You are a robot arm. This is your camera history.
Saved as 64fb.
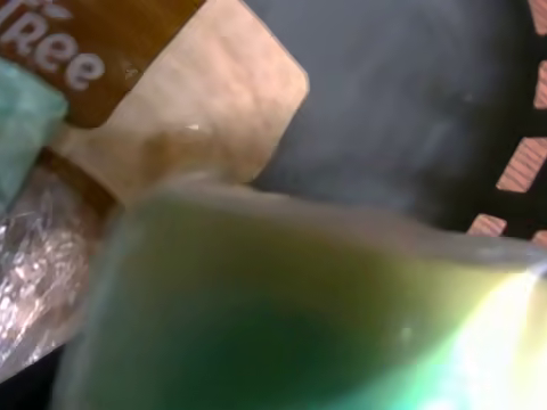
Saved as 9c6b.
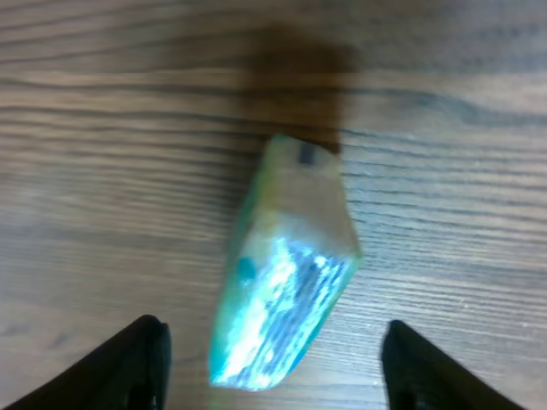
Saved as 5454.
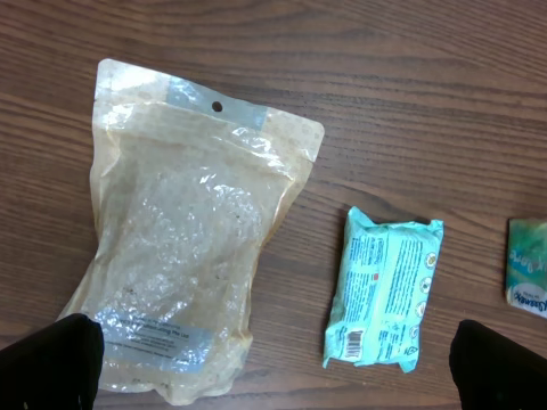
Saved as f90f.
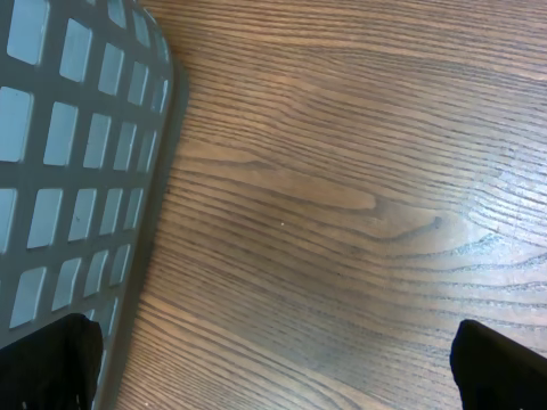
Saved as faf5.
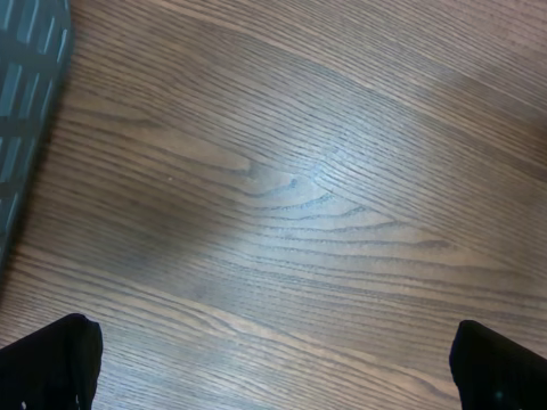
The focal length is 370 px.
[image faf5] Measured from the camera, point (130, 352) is 29.8 centimetres away.
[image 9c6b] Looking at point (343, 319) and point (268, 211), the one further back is point (343, 319).
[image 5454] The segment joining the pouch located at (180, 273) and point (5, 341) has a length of 14.9 centimetres.
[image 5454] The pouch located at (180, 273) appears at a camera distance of 24.9 centimetres.
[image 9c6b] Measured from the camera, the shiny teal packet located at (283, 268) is 9.2 centimetres away.
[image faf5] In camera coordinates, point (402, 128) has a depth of 30.5 centimetres.
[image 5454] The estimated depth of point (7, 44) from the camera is 25.6 centimetres.
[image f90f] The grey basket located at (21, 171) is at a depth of 13.8 centimetres.
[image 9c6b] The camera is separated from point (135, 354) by 7.8 centimetres.
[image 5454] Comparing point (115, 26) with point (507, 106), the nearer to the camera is point (115, 26).
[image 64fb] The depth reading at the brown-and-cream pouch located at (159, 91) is 9.9 centimetres.
